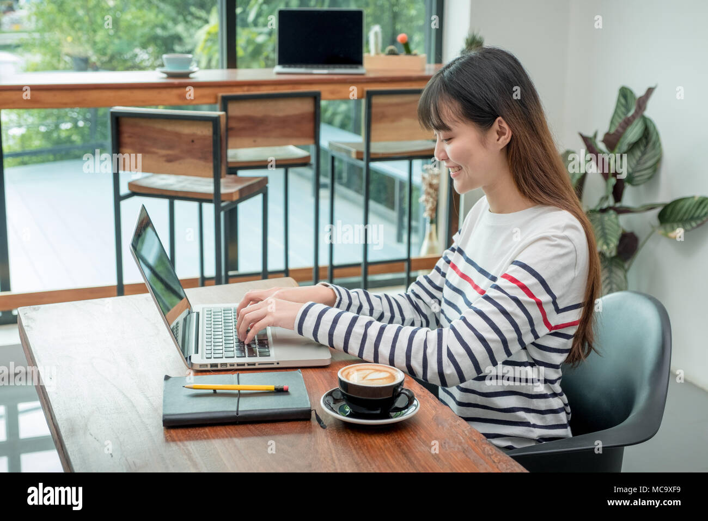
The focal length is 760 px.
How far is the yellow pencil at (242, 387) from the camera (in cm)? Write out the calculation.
Edge pixels: (184, 387), (288, 388)
Physical size across the line of sight ~ 15.5 cm
Size in the image = sqrt((288 - 184)**2 + (388 - 387)**2) = 104 px
Distance from the camera = focal length * physical size / size in the image = 760 * 15.5 / 104 = 113.3 cm
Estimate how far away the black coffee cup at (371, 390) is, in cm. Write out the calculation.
Edge pixels: (340, 393), (412, 393)
Physical size across the line of sight ~ 10.2 cm
Size in the image = 412 - 340 = 72 px
Distance from the camera = focal length * physical size / size in the image = 760 * 10.2 / 72 = 107.7 cm
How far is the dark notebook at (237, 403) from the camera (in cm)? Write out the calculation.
Edge pixels: (163, 401), (308, 396)
Physical size across the line of sight ~ 20.8 cm
Size in the image = sqrt((308 - 163)**2 + (401 - 396)**2) = 145 px
Distance from the camera = focal length * physical size / size in the image = 760 * 20.8 / 145 = 109.0 cm
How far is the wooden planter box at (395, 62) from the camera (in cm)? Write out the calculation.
Edge pixels: (363, 62), (426, 63)
Physical size across the line of sight ~ 29.1 cm
Size in the image = sqrt((426 - 363)**2 + (63 - 62)**2) = 63 px
Distance from the camera = focal length * physical size / size in the image = 760 * 29.1 / 63 = 351.0 cm
